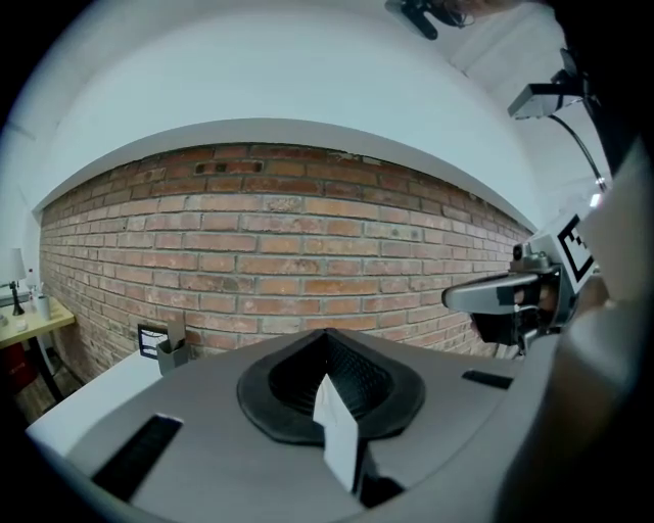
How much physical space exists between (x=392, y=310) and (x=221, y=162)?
28.35 inches

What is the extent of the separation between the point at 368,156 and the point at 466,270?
656 millimetres

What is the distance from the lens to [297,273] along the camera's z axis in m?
0.419

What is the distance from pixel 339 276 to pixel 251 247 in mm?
259

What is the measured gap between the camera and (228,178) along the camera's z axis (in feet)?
1.228

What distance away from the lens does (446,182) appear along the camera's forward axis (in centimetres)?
53.8

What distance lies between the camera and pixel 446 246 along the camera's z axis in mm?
536

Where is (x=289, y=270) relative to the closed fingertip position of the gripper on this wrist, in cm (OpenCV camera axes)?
(-10.8, -2.4, 30.5)

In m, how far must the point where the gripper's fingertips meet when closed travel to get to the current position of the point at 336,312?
0.348

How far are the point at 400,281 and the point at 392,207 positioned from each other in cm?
24.9

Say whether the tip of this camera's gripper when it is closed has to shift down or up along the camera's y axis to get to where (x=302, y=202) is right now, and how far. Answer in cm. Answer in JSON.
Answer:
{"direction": "up", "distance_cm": 21.6}

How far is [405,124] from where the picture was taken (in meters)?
0.333

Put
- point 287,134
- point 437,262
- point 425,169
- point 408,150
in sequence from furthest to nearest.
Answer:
point 437,262
point 425,169
point 408,150
point 287,134

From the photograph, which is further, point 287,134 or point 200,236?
point 200,236

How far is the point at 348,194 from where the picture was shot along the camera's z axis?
44.9 cm

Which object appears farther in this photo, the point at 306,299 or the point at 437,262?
the point at 437,262

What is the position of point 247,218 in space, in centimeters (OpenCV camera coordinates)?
(-21.6, -11.5, 39.1)

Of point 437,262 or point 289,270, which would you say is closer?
point 289,270

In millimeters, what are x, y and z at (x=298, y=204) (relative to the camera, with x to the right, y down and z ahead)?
(-77, -156, 420)

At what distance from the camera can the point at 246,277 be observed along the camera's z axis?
392mm

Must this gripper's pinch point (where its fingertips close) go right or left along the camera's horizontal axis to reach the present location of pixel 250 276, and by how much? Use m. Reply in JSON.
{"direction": "left", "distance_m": 0.214}

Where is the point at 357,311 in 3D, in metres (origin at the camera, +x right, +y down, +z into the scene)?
(0.095, 0.159, 0.455)

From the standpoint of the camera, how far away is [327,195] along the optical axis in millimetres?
436

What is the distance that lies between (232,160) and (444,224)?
793 mm

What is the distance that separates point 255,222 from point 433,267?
2.067 feet

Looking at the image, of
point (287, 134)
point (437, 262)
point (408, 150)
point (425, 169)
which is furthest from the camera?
point (437, 262)

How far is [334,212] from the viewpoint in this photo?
44.1 cm
